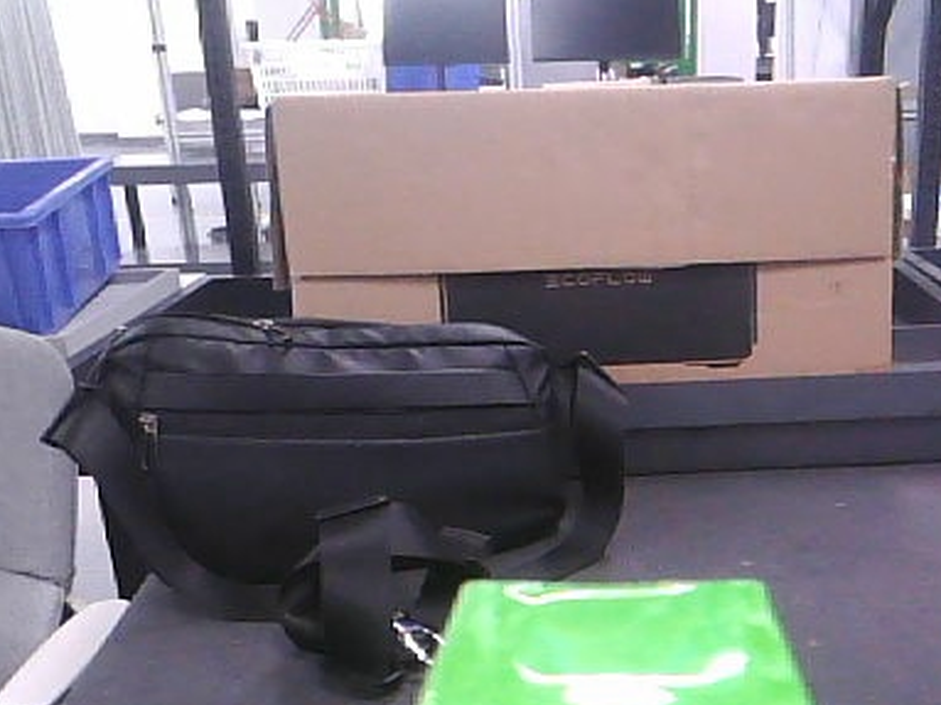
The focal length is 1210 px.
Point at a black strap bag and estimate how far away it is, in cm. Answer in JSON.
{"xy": [315, 477], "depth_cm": 77.1}
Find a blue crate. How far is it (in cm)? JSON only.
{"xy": [6, 244], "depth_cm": 141.2}
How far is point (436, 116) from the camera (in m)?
0.86
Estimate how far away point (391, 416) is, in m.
0.78
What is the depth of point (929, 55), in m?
1.82
